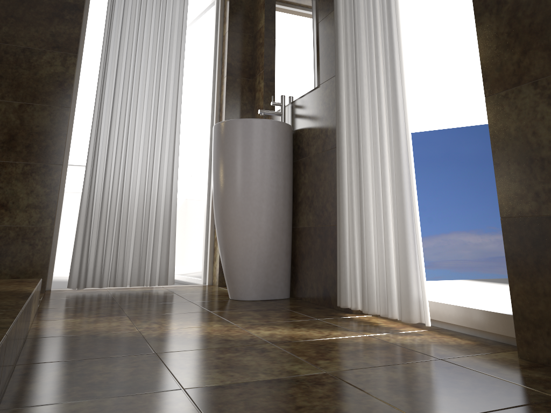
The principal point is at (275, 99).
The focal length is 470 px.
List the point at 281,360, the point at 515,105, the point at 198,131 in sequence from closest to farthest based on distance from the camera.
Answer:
1. the point at 281,360
2. the point at 515,105
3. the point at 198,131

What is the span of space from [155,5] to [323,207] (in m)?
1.90

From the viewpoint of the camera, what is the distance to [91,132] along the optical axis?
112 inches

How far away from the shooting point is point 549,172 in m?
1.20

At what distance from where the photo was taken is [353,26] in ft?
6.98

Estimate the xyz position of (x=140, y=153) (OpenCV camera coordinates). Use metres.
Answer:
(-0.86, 0.35, 2.98)

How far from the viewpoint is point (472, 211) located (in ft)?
48.5

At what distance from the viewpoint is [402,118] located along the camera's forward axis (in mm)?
1743

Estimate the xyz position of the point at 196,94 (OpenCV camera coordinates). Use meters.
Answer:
(-0.64, -0.04, 3.80)

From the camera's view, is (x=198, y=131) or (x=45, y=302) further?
(x=198, y=131)

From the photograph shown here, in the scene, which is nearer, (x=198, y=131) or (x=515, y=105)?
(x=515, y=105)

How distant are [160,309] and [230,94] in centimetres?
164

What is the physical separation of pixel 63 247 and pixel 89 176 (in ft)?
8.43

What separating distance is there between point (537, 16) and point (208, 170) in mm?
2491

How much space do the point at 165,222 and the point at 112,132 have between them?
0.65 metres

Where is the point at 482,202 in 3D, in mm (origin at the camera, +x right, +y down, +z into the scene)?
(6545, 3247, 14673)

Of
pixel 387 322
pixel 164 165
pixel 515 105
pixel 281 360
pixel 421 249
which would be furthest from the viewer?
pixel 164 165

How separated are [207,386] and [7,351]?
15.7 inches

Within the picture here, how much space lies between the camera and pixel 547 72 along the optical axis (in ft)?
4.06

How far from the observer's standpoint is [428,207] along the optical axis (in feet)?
51.0

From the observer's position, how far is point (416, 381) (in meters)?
1.01

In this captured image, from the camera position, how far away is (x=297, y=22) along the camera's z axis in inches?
109

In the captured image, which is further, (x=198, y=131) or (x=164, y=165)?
(x=198, y=131)
